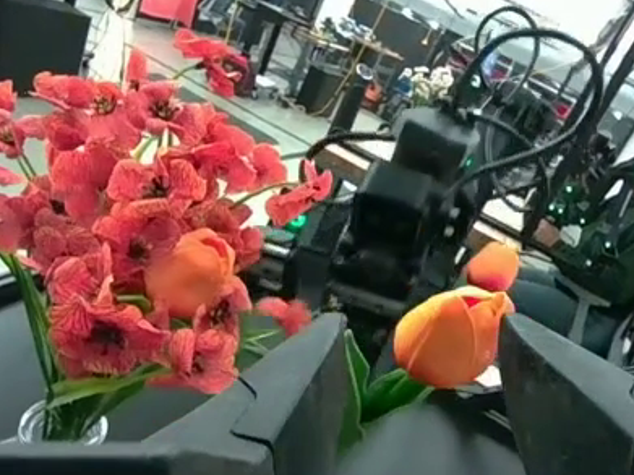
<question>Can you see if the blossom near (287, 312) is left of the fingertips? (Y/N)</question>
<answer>Y.</answer>
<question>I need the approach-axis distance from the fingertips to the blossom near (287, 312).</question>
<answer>That'd be 18 cm.</answer>
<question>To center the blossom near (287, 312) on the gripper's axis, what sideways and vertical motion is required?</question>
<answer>The gripper should go 6 cm to the left and 8 cm down.</answer>
